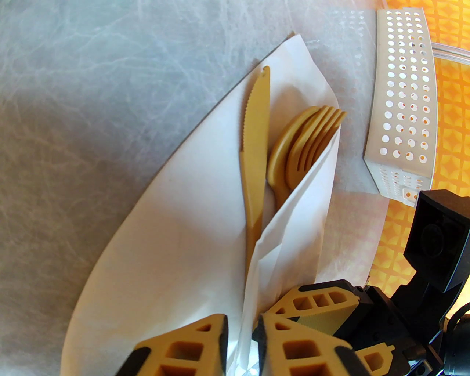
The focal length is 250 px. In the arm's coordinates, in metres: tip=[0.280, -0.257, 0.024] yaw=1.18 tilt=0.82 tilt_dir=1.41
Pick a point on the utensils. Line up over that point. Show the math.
Utensils: at (290, 154)
Going straight down, the gripper lands at: (202, 295)
Gap right in the image: about 0.045 m
Gap up in the image: about 0.057 m
Image right, in the arm's axes = (cos(yaw), sin(yaw)) = (cos(1.18), sin(1.18)) = (0.381, 0.925)
Image up, in the arm's axes = (-sin(yaw), cos(yaw)) = (-0.925, 0.381)
Move = gap right * image right + gap up * image up = 0.045 * (0.381, 0.925) + 0.057 * (-0.925, 0.381) = (-0.036, 0.063) m
Target = tip + move = (0.280, -0.257) + (-0.036, 0.063) = (0.244, -0.194) m
Distance to move = sqrt((-0.036)^2 + 0.063^2) = 0.073 m
Lined up before the move (within 0.02 m)? 0.073 >= 0.02, so no
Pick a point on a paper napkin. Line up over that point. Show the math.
Paper napkin: at (165, 238)
Going straight down, the gripper lands at: (202, 295)
Gap right in the image: about -0.015 m
Gap up in the image: about 0.033 m
Image right, in the arm's axes = (cos(yaw), sin(yaw)) = (cos(1.18), sin(1.18)) = (0.381, 0.925)
Image up, in the arm's axes = (-sin(yaw), cos(yaw)) = (-0.925, 0.381)
Move = gap right * image right + gap up * image up = -0.015 * (0.381, 0.925) + 0.033 * (-0.925, 0.381) = (-0.036, -0.001) m
Target = tip + move = (0.280, -0.257) + (-0.036, -0.001) = (0.244, -0.258) m
Distance to move = sqrt((-0.036)^2 + (-0.001)^2) = 0.036 m
Lined up before the move (within 0.02 m)? 0.036 >= 0.02, so no
